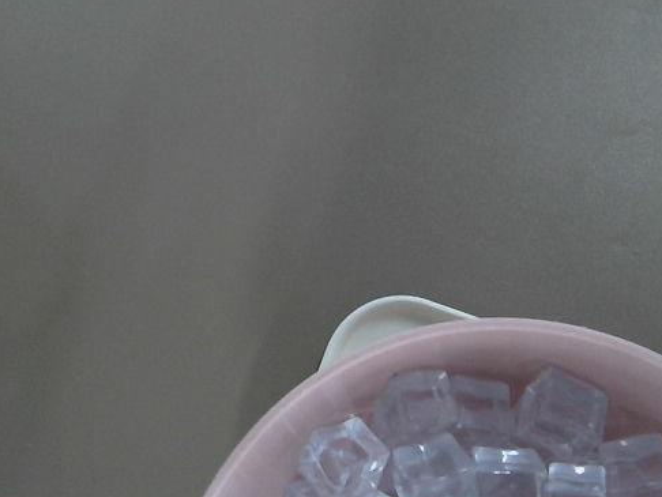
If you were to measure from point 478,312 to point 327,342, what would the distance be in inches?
2.82

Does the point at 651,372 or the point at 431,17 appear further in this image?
the point at 431,17

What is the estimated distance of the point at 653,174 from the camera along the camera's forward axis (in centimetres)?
28.6

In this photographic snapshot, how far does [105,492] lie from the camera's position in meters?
0.298

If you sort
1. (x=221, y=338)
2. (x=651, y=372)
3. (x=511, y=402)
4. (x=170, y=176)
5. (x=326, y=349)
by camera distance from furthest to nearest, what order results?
(x=170, y=176)
(x=221, y=338)
(x=326, y=349)
(x=511, y=402)
(x=651, y=372)

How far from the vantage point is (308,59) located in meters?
0.326

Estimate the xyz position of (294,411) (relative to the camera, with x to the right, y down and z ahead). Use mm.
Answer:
(-11, 51, 195)

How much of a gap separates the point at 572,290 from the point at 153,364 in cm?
20.0

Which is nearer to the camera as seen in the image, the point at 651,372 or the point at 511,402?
the point at 651,372

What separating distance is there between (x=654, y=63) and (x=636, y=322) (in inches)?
4.93

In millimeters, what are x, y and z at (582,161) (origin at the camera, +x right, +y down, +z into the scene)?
(119, -41, 292)

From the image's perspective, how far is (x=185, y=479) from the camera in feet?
0.959

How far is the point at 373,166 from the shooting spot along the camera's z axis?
0.309 metres

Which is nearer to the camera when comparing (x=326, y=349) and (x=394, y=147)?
(x=326, y=349)

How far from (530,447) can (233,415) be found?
0.455 feet

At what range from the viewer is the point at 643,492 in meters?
0.207

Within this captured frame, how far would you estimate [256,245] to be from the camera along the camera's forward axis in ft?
1.017

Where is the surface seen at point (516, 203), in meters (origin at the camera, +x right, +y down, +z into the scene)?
(0.088, -0.021, 0.293)

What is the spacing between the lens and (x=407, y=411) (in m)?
0.226

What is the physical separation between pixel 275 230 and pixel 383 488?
13.6cm

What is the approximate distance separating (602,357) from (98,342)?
0.762ft

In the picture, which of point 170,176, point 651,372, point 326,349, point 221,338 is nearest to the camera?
point 651,372

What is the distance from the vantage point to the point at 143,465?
297 mm
